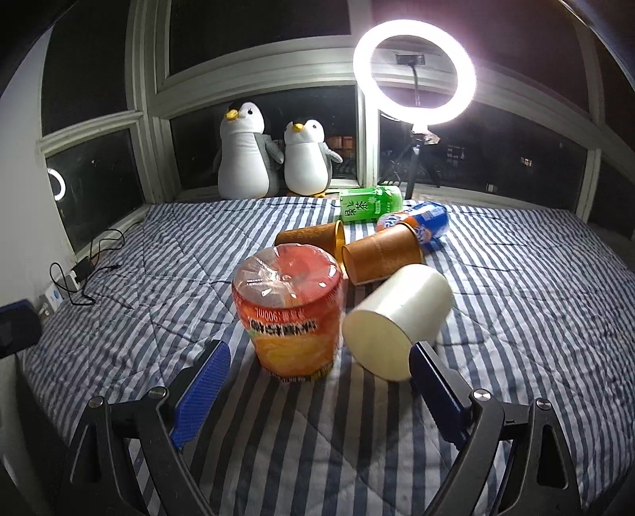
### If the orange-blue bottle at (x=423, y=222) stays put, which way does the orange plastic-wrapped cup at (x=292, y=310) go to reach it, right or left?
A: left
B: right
B

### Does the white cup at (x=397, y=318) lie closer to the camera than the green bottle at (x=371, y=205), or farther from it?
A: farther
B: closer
B

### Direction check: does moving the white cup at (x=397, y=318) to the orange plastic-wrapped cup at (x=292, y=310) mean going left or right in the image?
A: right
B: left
B

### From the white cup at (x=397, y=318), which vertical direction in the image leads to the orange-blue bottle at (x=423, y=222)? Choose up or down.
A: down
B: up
B

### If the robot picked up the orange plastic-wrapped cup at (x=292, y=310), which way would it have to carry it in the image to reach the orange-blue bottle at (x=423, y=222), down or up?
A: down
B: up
B

